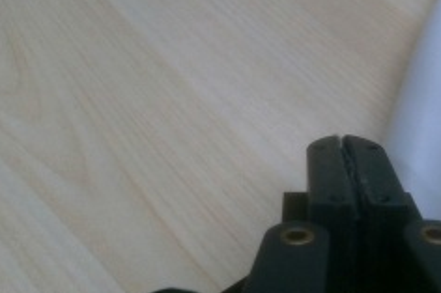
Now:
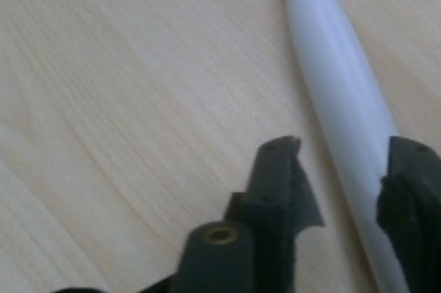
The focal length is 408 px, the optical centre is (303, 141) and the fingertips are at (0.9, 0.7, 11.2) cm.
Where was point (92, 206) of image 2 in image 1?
[153, 263]
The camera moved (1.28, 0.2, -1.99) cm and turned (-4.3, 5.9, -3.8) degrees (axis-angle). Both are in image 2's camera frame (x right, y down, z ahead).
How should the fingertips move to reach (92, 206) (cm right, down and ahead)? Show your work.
Same point in image 1: (153, 263)
Lens distortion: small
With the camera's turn undone = (153, 263) rotated by (4.3, -5.9, 3.8) degrees = (100, 223)
Disparity in y = 223 - 206 = 17 px
Pixels from centre = 223 - 141 = 82 px
Depth = (focal length * move down - pixels from centre * move ahead) / disparity = (408 * 0.2 - 82 * (-1.99)) / 17 = (81.6 - (-163.18)) / 17 = 244.78 / 17 = 14.4 cm
Right of the camera = (x - centre x) * depth / focal length = (92 - 303) * 14.4 / 408 = -7.4 cm
Down from the camera = (y - centre y) * depth / focal length = (206 - 141) * 14.4 / 408 = 2.3 cm
Offset = (right, down, depth) - fingertips = (-7.4, 2.3, 14.4) - (0.9, 0.7, 11.2) = (-8.3, 1.6, 3.2) cm
Between the fingers? no
